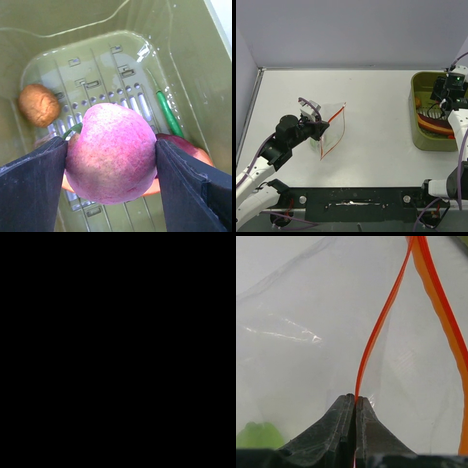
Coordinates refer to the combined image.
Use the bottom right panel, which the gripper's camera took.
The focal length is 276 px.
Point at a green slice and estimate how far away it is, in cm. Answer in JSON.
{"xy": [259, 434], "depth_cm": 31.4}
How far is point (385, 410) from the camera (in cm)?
36.7
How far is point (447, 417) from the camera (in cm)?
38.2
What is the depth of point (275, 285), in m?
0.411
